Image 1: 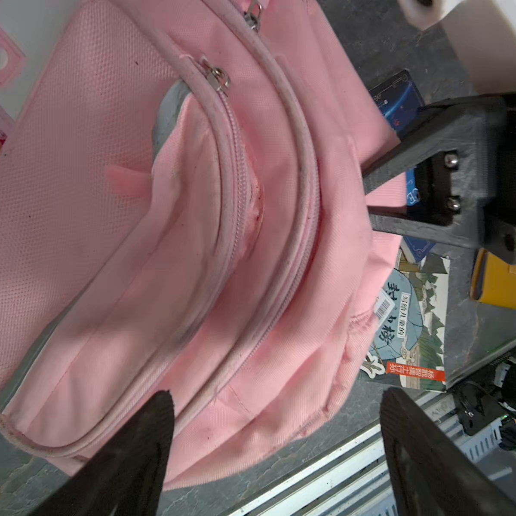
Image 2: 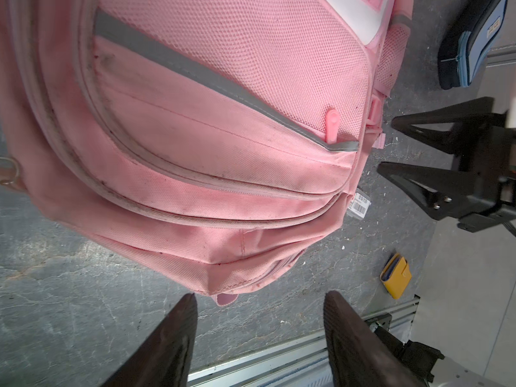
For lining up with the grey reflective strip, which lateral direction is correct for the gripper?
left

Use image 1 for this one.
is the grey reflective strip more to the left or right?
left

